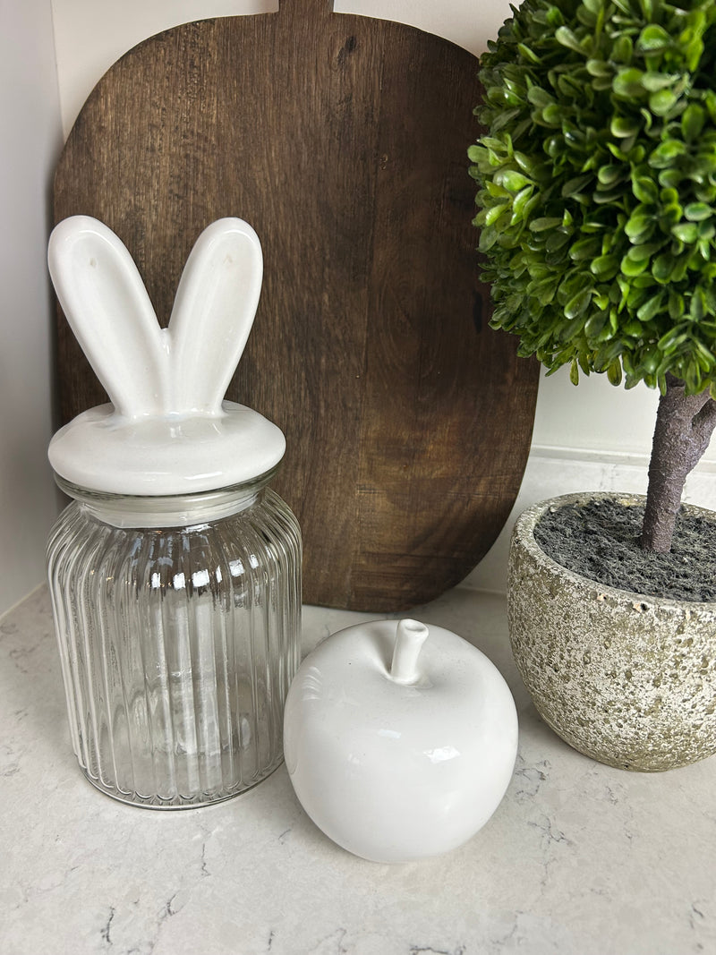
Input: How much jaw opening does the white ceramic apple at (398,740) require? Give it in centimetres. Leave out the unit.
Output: 8.9
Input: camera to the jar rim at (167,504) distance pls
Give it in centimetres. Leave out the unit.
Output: 39.0
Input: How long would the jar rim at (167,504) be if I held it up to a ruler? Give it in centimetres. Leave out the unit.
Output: 7.7
